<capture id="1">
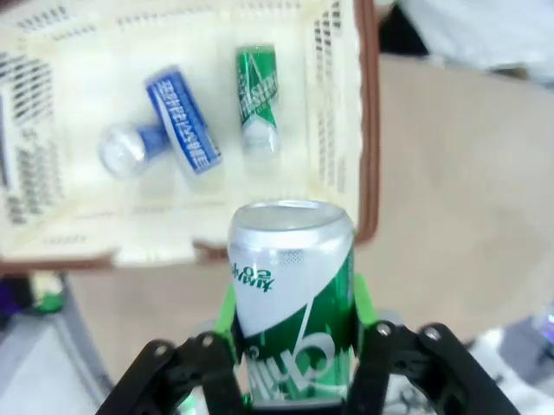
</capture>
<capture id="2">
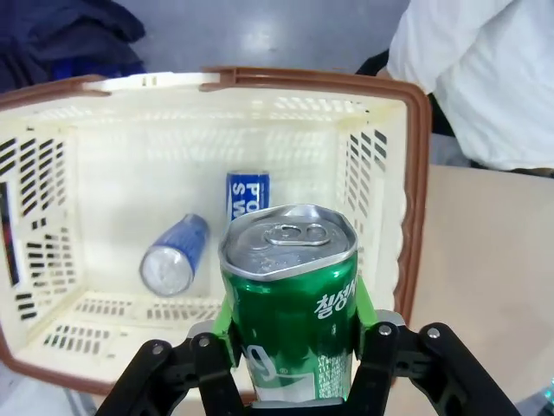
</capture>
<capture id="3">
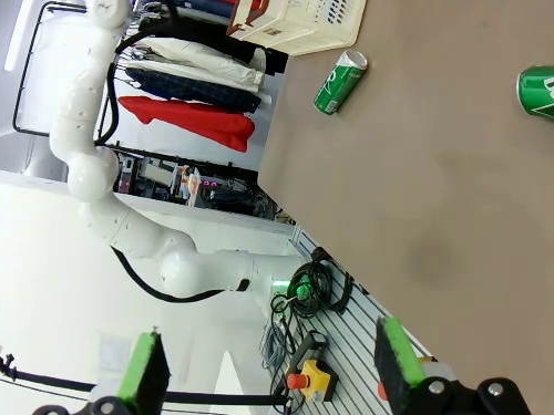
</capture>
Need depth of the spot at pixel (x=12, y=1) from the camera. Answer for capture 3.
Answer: I'd say 233.4cm.
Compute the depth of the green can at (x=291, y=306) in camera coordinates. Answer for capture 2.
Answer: Depth: 10.3cm.
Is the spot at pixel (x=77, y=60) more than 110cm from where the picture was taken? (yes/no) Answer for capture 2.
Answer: No
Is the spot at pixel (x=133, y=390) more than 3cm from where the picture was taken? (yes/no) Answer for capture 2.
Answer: Yes
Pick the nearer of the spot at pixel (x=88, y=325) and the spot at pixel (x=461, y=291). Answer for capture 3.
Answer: It's the spot at pixel (x=461, y=291).
